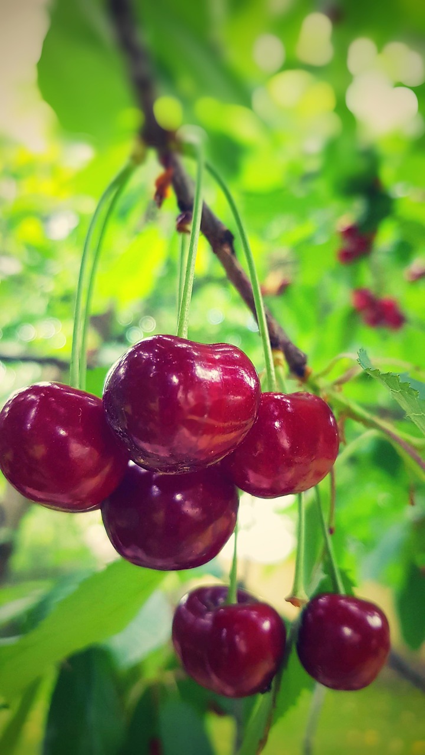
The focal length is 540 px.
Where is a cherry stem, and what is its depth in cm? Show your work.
Position in the image: (252, 279)
Edges: (207, 161), (275, 388)
Apparent size = sqrt((275 - 207)^2 + (388 - 161)^2) = 237 px
Physical size ≈ 4.1 cm
Distance from the camera = focal length * physical size / apparent size = 540 * 4.1 / 237 = 9.3 cm
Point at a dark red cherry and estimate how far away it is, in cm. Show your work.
Position in the image: (180, 401)
Edges: (107, 409), (260, 393)
Apparent size = sqrt((260 - 107)^2 + (409 - 393)^2) = 154 px
Physical size ≈ 2.1 cm
Distance from the camera = focal length * physical size / apparent size = 540 * 2.1 / 154 = 7.4 cm
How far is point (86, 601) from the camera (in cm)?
11.3
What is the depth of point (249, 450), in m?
0.084
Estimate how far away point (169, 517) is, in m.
0.085
